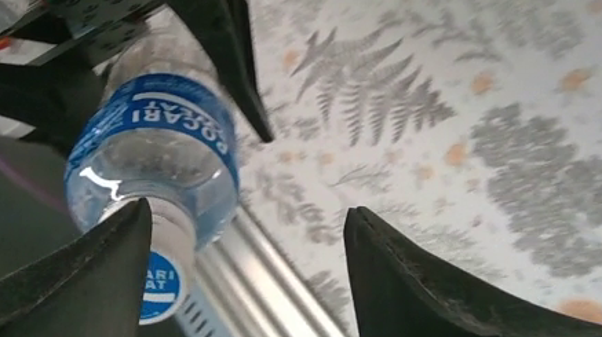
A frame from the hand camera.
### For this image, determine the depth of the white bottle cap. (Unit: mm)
About 157 mm

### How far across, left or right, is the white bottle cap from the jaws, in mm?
Left: 22 mm

